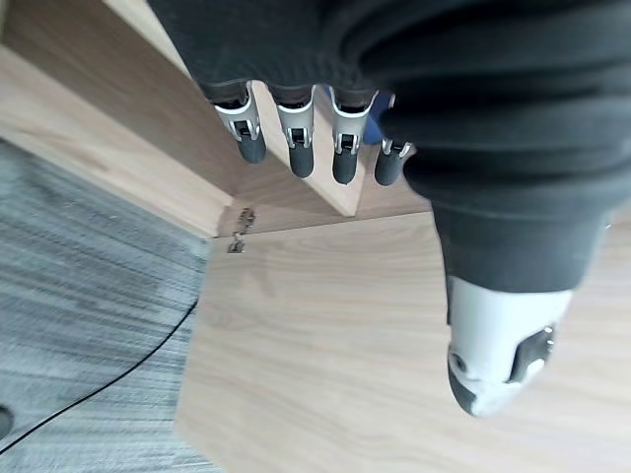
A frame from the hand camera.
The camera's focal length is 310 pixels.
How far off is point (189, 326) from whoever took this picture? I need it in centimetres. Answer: In camera coordinates, point (189, 326) has a depth of 73.4 cm.
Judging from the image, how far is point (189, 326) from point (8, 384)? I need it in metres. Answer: From point (189, 326) to point (8, 384) it is 0.310 m.
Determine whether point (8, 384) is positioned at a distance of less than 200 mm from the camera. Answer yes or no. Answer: No
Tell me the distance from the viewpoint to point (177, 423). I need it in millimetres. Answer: The distance between the lens and point (177, 423) is 629 mm.
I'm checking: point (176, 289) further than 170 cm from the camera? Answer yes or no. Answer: No
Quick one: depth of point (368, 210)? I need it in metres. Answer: From where the picture was taken, point (368, 210) is about 0.468 m away.
